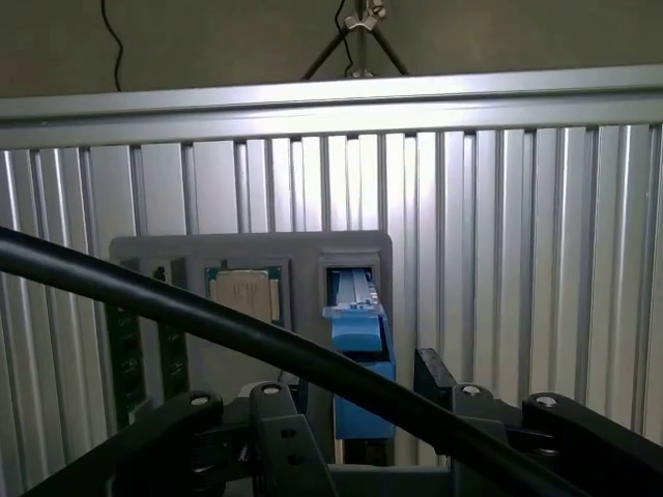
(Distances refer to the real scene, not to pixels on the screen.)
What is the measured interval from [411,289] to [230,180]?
0.152 metres

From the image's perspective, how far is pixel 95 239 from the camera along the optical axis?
0.307 metres

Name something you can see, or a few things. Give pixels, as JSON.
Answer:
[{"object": "black cable", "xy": [207, 313]}]

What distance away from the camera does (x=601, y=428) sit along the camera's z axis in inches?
3.39

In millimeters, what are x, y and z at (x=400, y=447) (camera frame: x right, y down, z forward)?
(52, 148, 307)

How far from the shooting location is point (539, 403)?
9.9 cm

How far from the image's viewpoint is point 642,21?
42.38 inches

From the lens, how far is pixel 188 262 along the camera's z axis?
295 mm

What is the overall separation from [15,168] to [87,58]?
107.9 cm

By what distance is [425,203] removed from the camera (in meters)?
0.286

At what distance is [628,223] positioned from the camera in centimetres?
27.8

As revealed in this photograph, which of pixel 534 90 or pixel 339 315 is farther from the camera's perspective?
pixel 534 90

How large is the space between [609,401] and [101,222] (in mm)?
397

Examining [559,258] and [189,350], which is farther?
[189,350]

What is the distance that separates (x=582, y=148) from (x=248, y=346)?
28.8 cm

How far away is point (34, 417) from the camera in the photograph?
1.077ft

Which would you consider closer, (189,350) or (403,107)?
(403,107)

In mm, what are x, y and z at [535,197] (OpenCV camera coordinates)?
(141, -39, 281)
